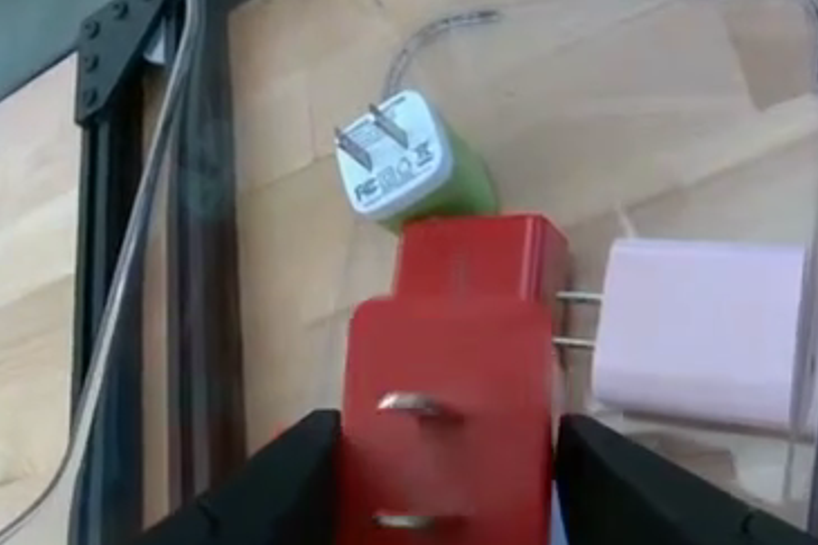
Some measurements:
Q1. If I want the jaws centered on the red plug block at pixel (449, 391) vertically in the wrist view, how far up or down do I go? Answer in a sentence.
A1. Aligning the fingers with the red plug block at pixel (449, 391), as seen in the wrist camera, takes a vertical move of 14 millimetres up.

